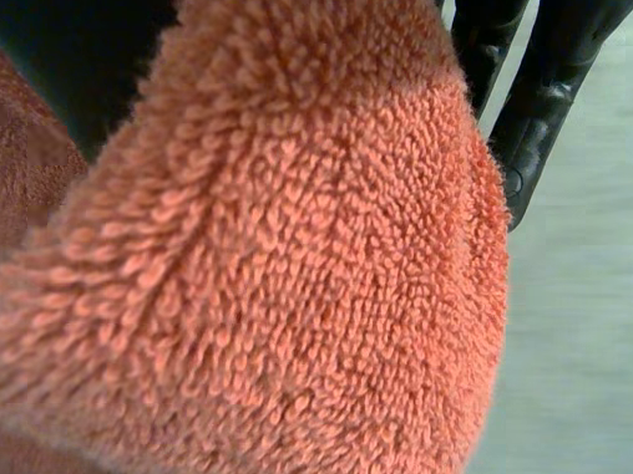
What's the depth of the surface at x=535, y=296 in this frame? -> 42.2 cm
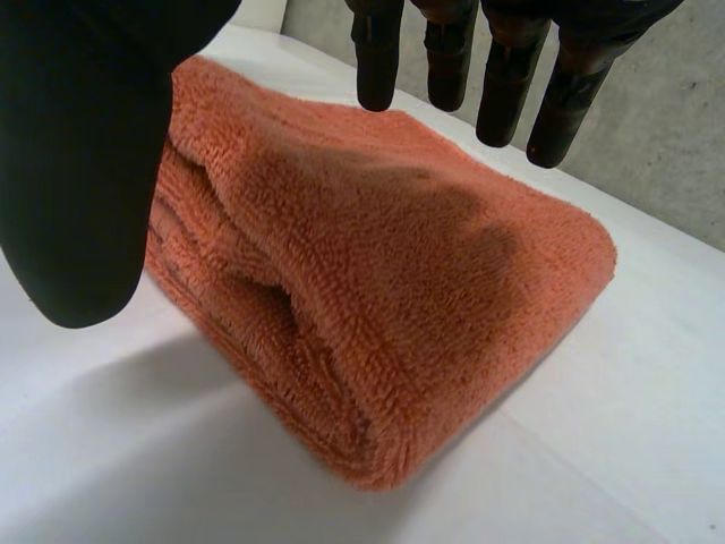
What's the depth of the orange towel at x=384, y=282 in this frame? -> 12.7 cm
